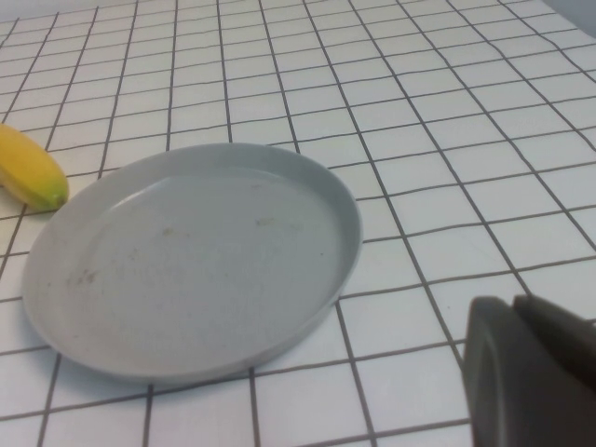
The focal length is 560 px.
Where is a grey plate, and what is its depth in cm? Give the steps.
Location: (196, 256)
Opposite edges: (23, 302), (360, 227)
Span in the image = √((360 − 23)² + (302 − 227)²) = 345 px
Real span ≈ 19.0 cm
Depth = focal length × real span ÷ span in the image = 560 × 19.0 ÷ 345 = 30.8 cm
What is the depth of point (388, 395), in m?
0.263
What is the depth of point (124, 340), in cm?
29.9
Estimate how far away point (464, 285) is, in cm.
31.0
